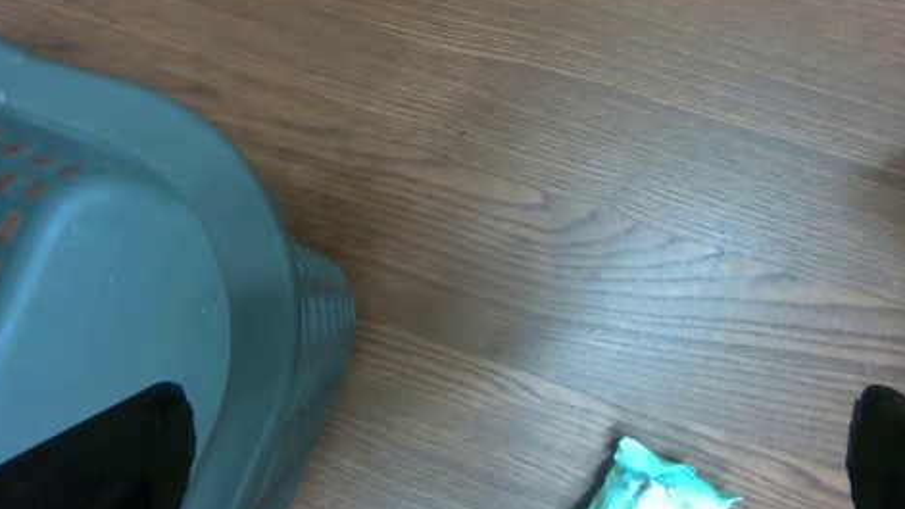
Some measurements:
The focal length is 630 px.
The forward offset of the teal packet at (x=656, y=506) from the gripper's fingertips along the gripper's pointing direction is 19.2 centimetres.
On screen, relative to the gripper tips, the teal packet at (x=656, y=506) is lower.
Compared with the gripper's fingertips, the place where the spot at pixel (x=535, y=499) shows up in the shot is lower.
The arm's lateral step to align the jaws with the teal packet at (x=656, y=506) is 8.9 centimetres to the right.
